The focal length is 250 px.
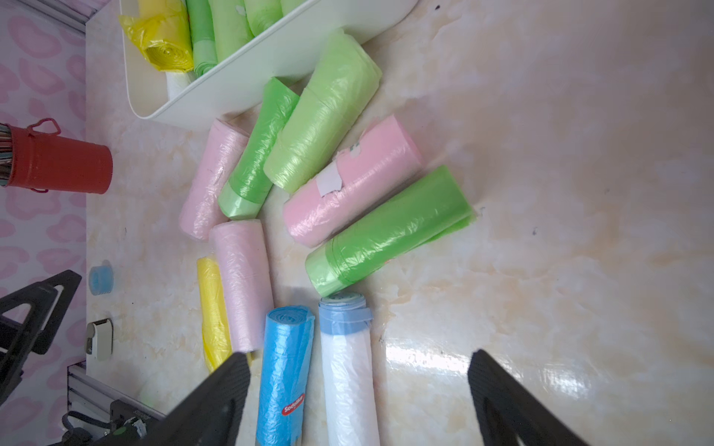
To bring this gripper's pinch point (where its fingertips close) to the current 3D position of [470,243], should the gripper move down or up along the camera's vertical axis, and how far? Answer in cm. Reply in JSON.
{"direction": "up", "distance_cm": 3.5}

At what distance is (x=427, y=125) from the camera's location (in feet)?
0.739

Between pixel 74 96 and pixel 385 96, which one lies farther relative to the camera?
pixel 74 96

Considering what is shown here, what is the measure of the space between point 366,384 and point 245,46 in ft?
0.965

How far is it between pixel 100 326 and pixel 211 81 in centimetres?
50.0

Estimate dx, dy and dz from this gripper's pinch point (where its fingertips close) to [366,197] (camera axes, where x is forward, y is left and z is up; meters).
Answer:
(0.116, -0.011, 0.071)

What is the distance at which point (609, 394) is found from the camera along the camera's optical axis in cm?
17.1

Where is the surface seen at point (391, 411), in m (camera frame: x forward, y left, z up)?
(0.239, -0.036, -0.168)

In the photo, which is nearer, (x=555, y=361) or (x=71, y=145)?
(x=555, y=361)

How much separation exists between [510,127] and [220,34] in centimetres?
30.5

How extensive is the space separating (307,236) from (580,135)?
0.735 feet

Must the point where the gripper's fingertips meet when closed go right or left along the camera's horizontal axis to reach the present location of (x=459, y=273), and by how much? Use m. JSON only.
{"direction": "right", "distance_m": 0.090}

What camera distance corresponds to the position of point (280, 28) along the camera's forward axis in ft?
0.665

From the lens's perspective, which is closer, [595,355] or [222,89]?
[595,355]

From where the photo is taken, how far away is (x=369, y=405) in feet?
0.735

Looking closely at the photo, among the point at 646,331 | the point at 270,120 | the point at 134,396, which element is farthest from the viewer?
the point at 134,396

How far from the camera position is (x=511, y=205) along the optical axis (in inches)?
7.75

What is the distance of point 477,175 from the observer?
0.208 metres

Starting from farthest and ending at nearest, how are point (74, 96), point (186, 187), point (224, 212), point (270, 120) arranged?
point (74, 96), point (186, 187), point (224, 212), point (270, 120)

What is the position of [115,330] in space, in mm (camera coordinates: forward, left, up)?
(472, 450, -189)

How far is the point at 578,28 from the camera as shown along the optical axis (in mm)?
180

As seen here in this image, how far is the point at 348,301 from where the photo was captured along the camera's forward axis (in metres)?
0.222

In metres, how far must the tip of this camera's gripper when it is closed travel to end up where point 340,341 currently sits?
0.130

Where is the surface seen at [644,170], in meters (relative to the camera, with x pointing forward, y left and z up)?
(0.165, -0.192, 0.033)

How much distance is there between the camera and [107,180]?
0.483 meters

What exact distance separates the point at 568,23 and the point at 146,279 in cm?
61.1

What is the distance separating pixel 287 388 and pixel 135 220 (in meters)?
0.412
